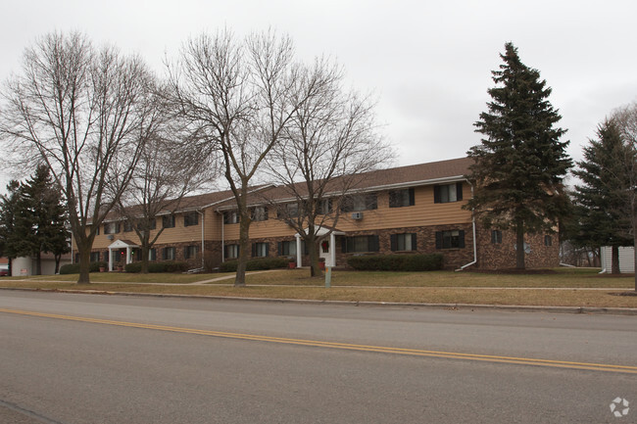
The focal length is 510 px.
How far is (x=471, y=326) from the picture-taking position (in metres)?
10.4

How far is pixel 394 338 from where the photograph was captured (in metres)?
8.80

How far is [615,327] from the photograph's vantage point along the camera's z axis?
32.8 feet

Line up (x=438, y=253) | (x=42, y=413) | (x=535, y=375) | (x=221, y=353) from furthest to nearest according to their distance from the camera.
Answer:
(x=438, y=253)
(x=221, y=353)
(x=535, y=375)
(x=42, y=413)

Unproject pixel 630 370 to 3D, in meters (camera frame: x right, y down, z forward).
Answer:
(3.72, 1.89, 6.08)

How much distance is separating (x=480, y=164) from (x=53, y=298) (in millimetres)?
20495

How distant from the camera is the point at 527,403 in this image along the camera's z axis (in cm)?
485

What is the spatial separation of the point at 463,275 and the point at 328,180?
8.01 m

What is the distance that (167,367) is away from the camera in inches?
263

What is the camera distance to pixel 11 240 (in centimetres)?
5125

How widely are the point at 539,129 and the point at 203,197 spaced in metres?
29.5

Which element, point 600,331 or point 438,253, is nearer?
point 600,331

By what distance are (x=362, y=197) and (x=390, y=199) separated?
413cm

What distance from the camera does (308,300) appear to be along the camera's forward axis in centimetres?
1669

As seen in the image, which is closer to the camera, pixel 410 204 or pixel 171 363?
pixel 171 363

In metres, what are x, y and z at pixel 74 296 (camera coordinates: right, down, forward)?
(-10.55, 3.65, 22.11)

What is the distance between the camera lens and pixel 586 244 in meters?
25.5

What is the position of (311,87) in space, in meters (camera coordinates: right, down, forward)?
(-0.35, -5.89, 24.14)

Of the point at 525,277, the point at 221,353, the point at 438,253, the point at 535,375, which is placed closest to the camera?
the point at 535,375

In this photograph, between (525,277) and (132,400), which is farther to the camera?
(525,277)

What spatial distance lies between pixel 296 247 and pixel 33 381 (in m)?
30.9

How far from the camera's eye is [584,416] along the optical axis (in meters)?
4.47

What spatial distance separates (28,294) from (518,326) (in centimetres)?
2230
